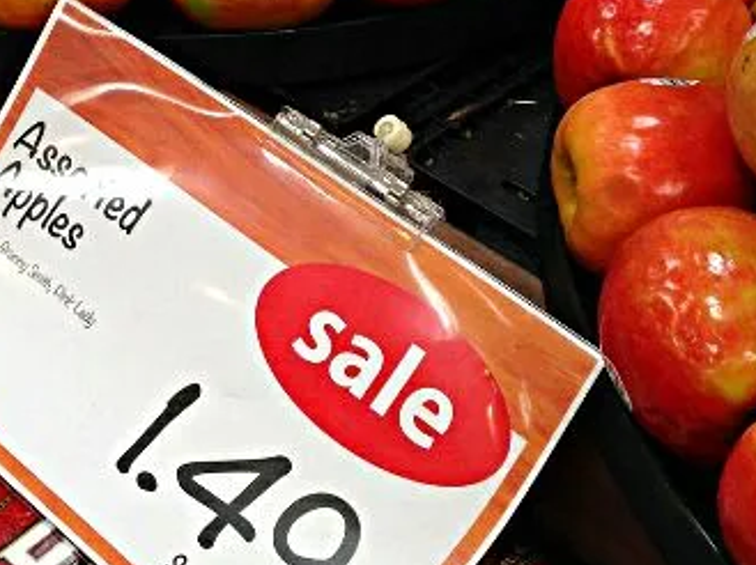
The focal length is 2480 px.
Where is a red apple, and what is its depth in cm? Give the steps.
Pixel: (646, 26)
Opposite edges: (557, 44), (745, 8)
Span in pixels = sqrt((745 - 557)**2 + (44 - 8)**2) = 191 px
Real span ~ 7.1 cm
Depth = focal length * real span / span in pixels = 2480 * 7.1 / 191 = 92.2 cm
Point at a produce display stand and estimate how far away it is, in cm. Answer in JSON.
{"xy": [8, 51], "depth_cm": 103.3}
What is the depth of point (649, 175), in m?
0.871
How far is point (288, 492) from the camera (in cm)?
88.8
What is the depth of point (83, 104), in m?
0.993
